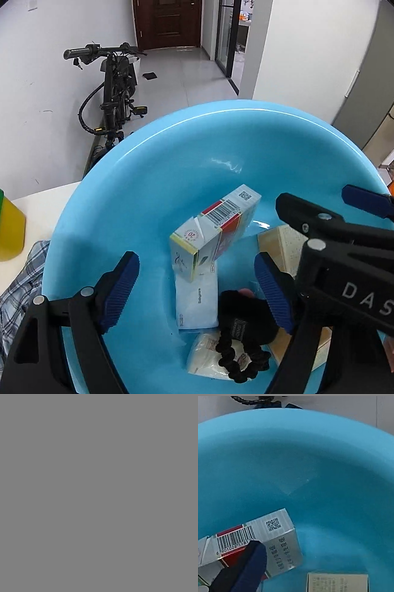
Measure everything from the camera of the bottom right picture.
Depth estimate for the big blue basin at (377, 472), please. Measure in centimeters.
around 10.1 cm

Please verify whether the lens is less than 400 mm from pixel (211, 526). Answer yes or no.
yes

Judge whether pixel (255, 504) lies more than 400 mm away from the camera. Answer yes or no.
no

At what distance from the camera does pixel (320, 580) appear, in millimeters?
around 151 mm

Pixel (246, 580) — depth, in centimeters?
around 9.5 cm

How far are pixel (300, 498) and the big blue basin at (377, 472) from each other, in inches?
around 2.9 in

